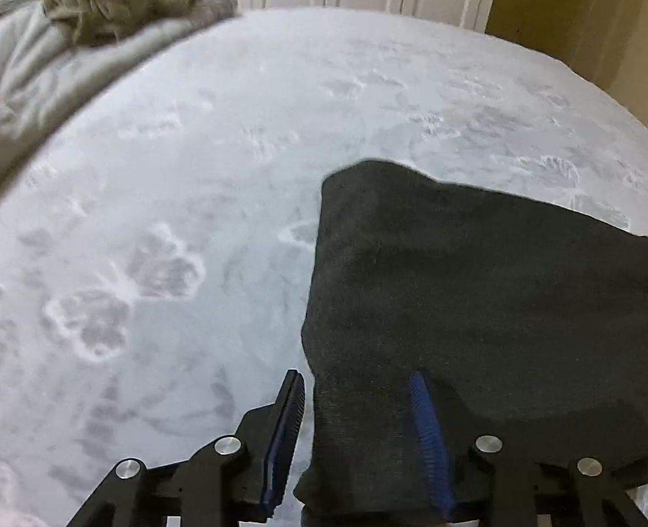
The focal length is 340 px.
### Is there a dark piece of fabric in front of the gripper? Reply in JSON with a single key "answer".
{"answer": "yes"}

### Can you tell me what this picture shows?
A black gripper with blue pads on its fingers is reaching toward a dark folded cloth lying on a pale grey, floral-patterned surface that looks like a bed, with some bunched fabric in the upper left corner.

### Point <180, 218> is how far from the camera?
The camera is 23.9 centimetres from point <180, 218>.

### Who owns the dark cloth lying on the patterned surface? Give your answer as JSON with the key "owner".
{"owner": "can't tell from the photo"}

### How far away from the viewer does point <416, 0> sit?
Depth: 139.5 centimetres.

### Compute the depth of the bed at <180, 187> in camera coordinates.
That's 26.5 centimetres.

